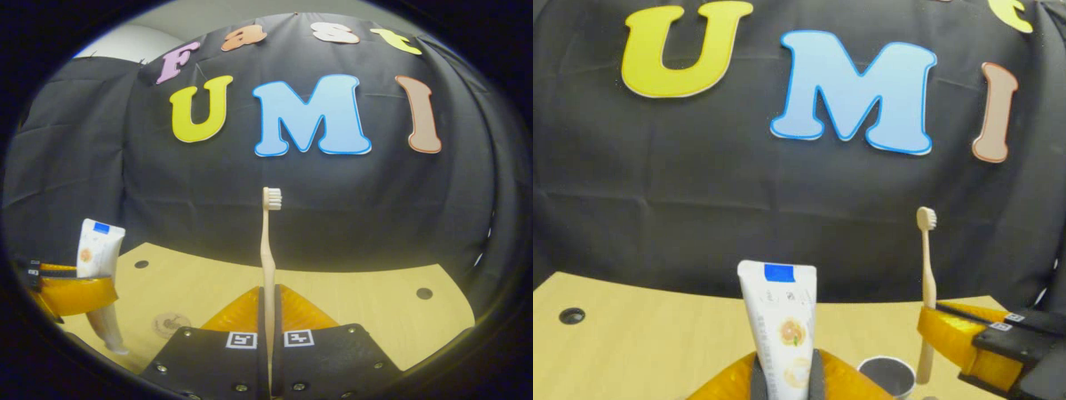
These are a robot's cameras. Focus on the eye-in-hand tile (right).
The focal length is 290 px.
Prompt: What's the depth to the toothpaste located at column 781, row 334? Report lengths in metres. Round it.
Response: 0.11

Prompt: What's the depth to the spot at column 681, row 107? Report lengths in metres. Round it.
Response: 0.65

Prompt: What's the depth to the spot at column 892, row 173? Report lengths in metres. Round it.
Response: 0.73

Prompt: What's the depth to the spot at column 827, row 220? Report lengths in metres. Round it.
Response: 0.74

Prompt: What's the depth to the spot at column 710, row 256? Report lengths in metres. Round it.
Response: 0.73

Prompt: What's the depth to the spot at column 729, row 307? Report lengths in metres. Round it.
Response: 0.57

